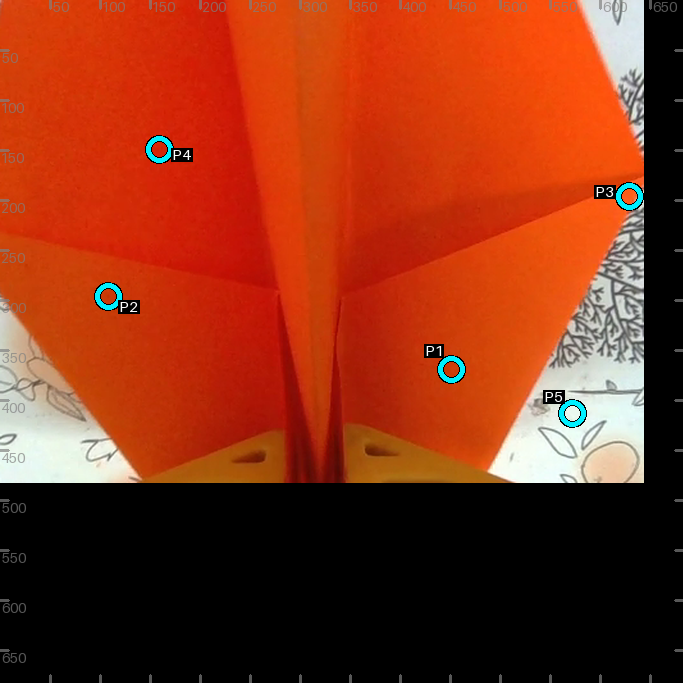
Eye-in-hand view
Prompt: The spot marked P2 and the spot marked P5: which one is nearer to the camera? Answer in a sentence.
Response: The spot marked P2 is in front.

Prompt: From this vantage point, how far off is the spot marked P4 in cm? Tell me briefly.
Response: About 8.8 cm.

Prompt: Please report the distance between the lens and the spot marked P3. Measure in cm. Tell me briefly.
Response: Maybe 8.9 cm.

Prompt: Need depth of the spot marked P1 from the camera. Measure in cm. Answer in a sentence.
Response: The spot marked P1 sits about 9.3 cm away.

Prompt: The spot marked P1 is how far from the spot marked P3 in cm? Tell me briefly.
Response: Roughly 4.3 cm.

